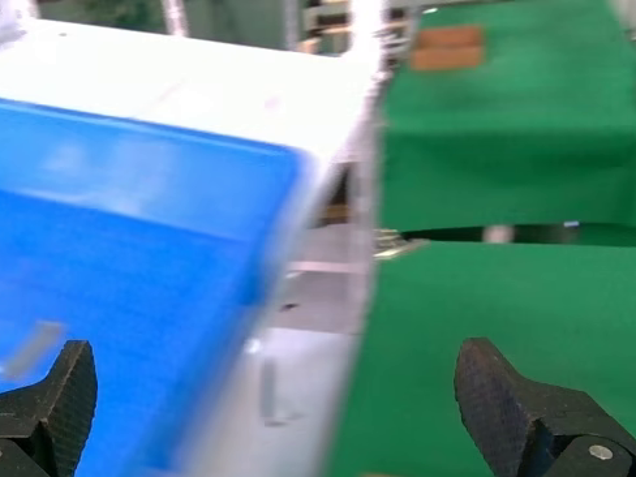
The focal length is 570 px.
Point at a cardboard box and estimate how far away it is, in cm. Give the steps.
Pixel: (450, 46)
Endpoints: (412, 51), (482, 45)
Apparent size = √((482 − 412)² + (51 − 45)²) = 70 px
Physical size ≈ 17.2 cm
Depth = focal length × physical size ÷ apparent size = 570 × 17.2 ÷ 70 = 140.1 cm
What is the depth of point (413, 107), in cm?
127.7
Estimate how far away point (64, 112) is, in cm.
38.8
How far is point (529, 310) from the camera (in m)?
0.697
